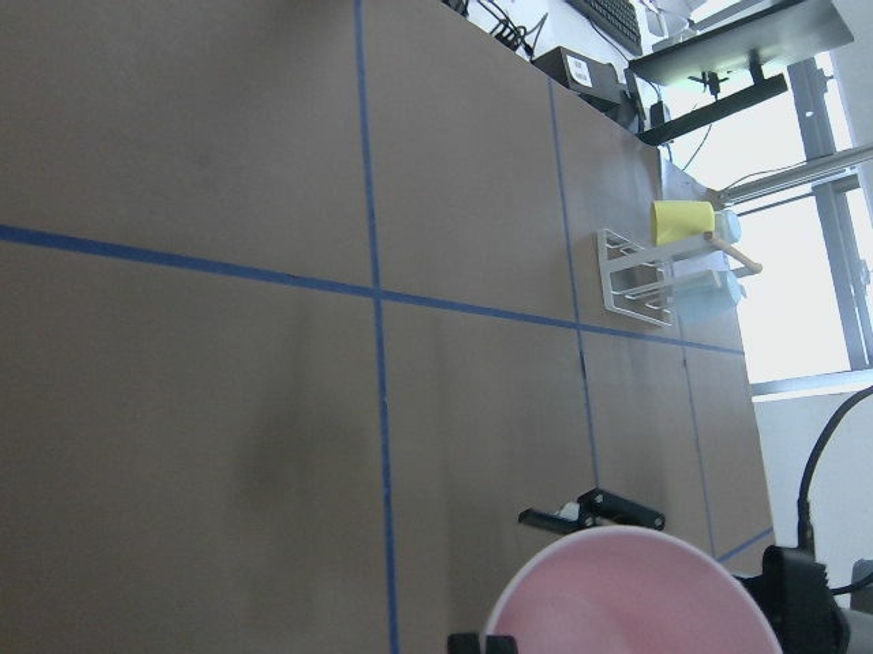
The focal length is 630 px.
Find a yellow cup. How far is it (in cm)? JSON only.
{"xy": [677, 218], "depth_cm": 93.8}
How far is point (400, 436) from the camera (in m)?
0.600
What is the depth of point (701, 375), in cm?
125.1
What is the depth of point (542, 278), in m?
0.858
